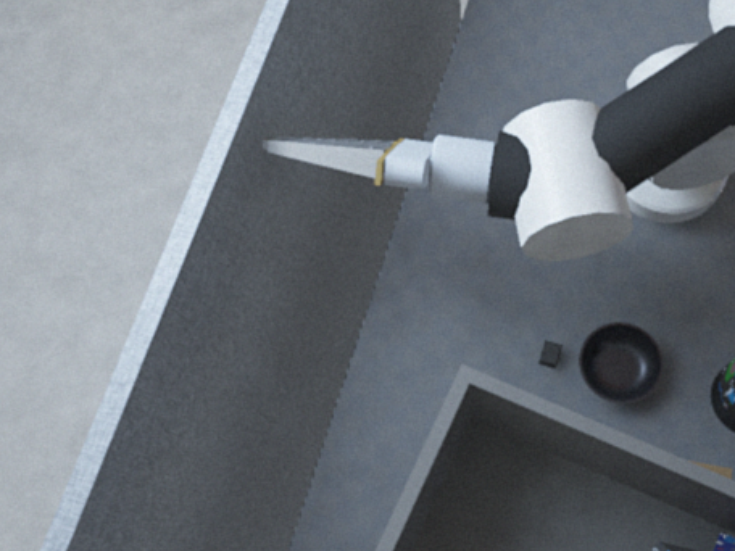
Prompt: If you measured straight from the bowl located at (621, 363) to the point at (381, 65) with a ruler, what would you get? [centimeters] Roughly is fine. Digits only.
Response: 57

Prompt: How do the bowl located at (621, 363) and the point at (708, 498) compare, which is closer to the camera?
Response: point at (708, 498)

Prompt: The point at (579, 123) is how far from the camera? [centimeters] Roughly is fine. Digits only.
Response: 77

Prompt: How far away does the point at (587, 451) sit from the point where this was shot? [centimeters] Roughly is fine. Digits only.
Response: 81

